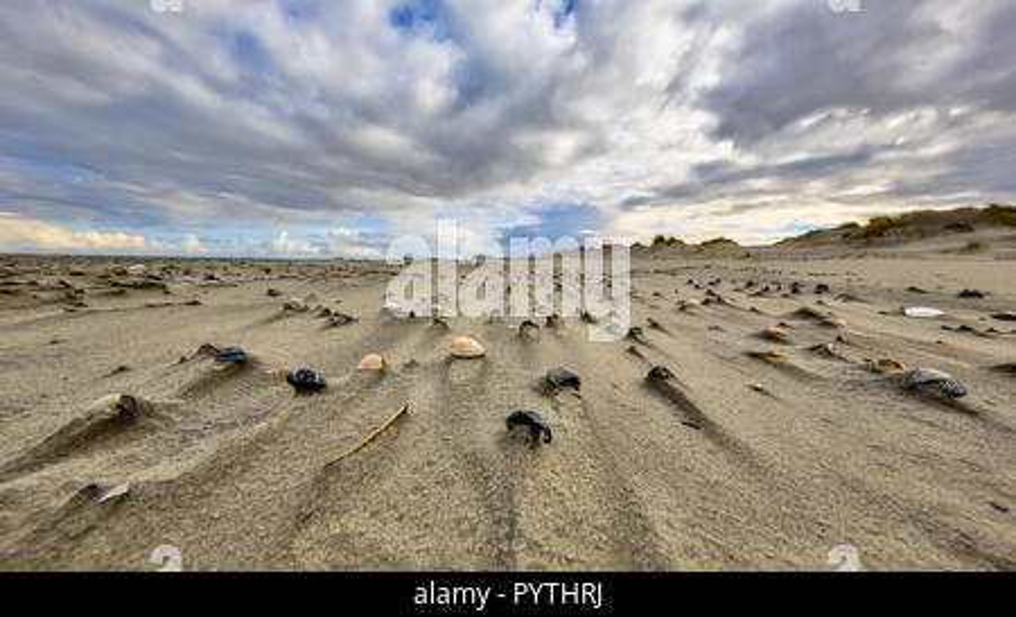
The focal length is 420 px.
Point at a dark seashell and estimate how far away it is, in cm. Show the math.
Pixel: (938, 380)
Edge pixels: (906, 374), (965, 389)
Span in the image = sqrt((965 - 906)**2 + (389 - 374)**2) = 61 px
Actual span ~ 6.0 cm
Distance = focal length * actual span / span in the image = 420 * 6.0 / 61 = 41.3 cm
